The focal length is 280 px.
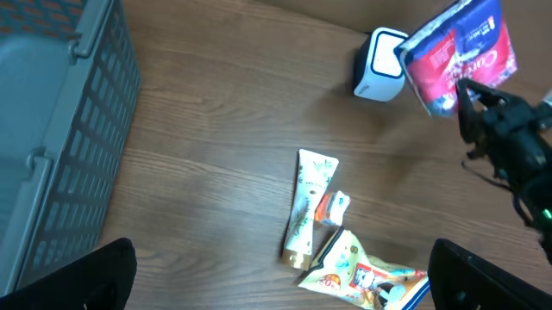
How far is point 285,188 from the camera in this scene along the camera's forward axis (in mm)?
530

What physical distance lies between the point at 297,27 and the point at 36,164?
1.783 feet

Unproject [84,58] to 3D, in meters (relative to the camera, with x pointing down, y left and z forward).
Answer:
(-0.088, 0.173, 0.248)

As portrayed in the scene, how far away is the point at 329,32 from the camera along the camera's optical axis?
2.063 ft

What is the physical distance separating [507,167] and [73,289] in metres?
0.42

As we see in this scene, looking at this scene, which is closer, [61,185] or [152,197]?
[61,185]

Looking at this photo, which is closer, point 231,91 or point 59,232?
point 59,232

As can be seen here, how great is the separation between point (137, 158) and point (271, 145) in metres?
0.24

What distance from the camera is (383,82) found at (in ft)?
1.83

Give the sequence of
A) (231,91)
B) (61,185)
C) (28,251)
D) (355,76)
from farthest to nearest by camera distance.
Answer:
(355,76), (231,91), (61,185), (28,251)

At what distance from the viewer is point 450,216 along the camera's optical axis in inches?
23.32

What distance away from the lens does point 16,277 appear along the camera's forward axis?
20.9 centimetres

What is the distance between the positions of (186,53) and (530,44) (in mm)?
732

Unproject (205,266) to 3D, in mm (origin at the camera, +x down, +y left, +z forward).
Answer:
(188, 121, 472)

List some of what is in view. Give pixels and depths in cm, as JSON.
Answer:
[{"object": "grey basket", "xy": [60, 128], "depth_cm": 23.4}, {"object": "white scanner", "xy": [379, 77], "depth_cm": 55.2}]

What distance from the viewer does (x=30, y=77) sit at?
45.6 centimetres

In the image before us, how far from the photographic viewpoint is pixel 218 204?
1.635 feet

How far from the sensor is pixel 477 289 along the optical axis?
7.1 cm
